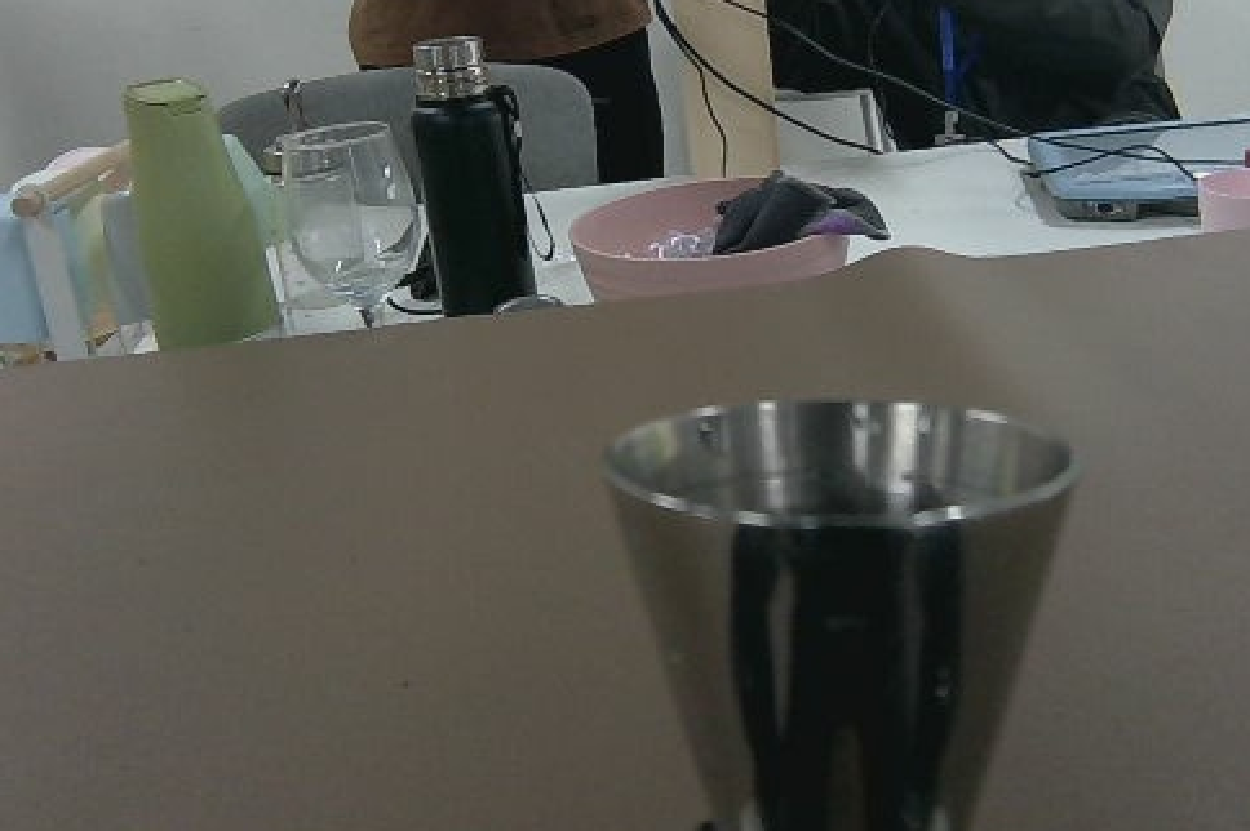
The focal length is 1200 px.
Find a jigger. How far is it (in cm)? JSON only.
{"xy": [838, 561], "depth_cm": 13.9}
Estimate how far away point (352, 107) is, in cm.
137.9
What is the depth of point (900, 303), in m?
0.606
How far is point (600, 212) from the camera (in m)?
0.875
